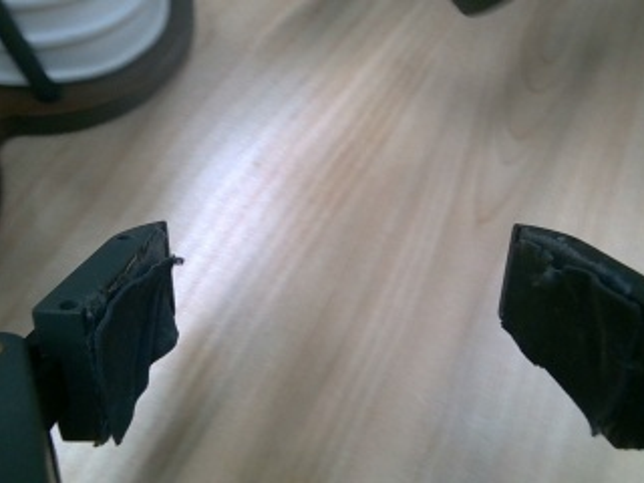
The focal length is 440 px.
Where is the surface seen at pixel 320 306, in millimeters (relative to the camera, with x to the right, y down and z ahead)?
(-1, 21, 142)

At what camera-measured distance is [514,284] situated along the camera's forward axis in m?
0.087

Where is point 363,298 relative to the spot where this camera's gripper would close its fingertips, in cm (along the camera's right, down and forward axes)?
(1.1, 1.1, 3.2)

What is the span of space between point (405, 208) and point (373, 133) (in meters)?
0.033

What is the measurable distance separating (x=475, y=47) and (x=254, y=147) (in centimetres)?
11.6

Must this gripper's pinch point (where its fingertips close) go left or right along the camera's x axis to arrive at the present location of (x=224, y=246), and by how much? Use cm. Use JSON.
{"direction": "left", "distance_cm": 3.5}

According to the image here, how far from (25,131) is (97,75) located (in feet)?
0.103

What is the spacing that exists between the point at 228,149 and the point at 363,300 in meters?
0.072

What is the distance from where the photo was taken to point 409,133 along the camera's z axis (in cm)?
17.6

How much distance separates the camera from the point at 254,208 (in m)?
0.150

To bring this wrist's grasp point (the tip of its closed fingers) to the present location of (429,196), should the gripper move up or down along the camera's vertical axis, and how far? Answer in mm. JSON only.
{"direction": "up", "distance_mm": 25}

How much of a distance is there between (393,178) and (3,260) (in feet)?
0.438

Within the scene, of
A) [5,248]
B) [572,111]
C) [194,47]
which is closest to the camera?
[5,248]

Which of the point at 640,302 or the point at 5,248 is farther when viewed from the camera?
the point at 5,248

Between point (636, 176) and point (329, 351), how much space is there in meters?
0.154

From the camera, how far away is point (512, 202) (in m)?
0.173

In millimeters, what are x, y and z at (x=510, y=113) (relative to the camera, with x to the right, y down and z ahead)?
(80, -54, 191)

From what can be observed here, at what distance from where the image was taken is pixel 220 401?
125 millimetres

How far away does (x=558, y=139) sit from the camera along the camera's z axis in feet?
0.625

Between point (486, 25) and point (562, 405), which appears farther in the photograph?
point (486, 25)

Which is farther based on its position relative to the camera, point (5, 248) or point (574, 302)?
point (5, 248)

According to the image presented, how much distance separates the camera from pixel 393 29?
0.196 m

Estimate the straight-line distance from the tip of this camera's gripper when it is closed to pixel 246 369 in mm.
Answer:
43

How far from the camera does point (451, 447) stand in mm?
134

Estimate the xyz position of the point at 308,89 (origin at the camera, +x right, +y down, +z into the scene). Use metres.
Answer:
(-0.005, -0.061, 0.174)

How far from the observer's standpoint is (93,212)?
0.138 meters

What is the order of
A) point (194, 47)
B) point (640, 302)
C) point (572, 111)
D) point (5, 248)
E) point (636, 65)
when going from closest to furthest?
1. point (640, 302)
2. point (5, 248)
3. point (194, 47)
4. point (572, 111)
5. point (636, 65)
